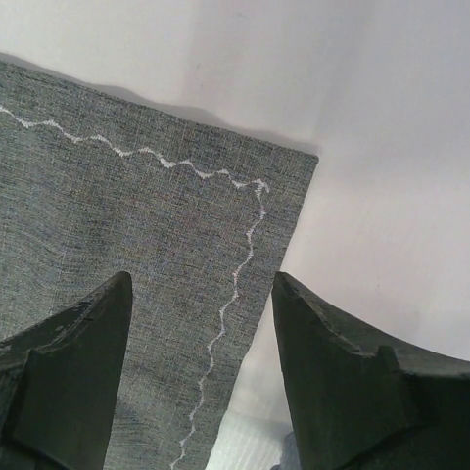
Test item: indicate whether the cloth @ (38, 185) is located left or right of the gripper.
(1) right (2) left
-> 2
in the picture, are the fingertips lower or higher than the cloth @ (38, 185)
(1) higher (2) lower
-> 2
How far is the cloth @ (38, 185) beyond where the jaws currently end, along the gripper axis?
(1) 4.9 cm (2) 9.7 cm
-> 1
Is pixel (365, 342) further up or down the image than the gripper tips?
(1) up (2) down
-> 2
